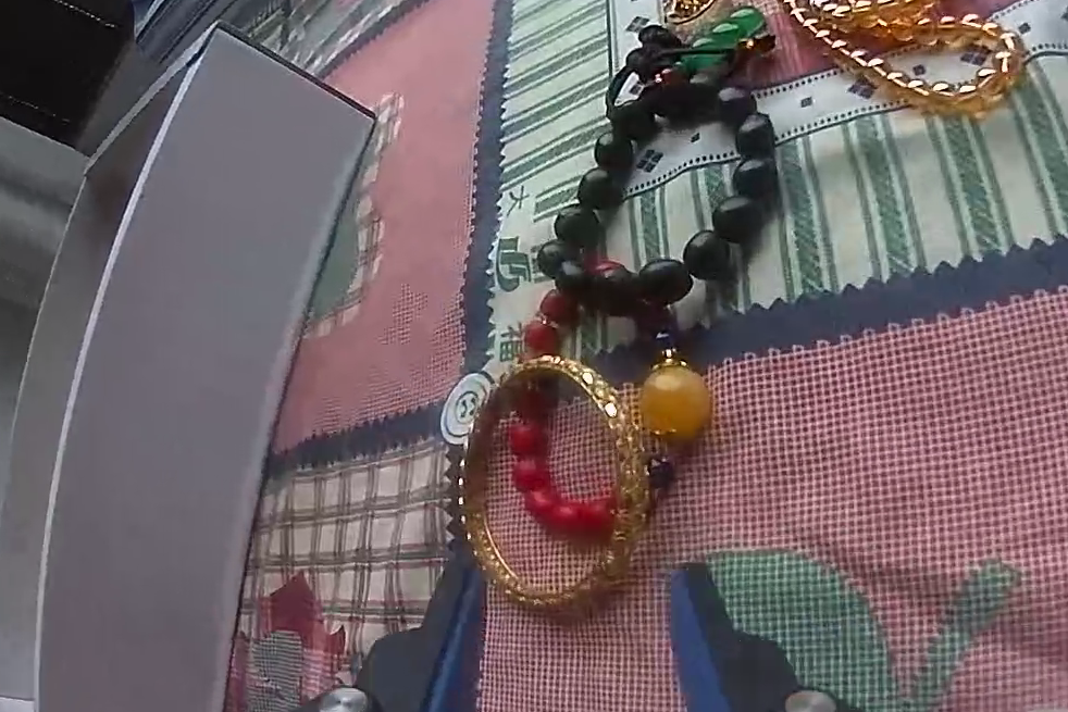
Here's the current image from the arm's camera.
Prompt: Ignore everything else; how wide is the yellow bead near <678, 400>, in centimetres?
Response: Around 1.8 centimetres, I'd say.

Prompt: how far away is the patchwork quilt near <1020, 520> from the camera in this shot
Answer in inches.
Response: It's about 4.3 inches away.

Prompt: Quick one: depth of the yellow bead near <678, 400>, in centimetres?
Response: About 15.3 centimetres.

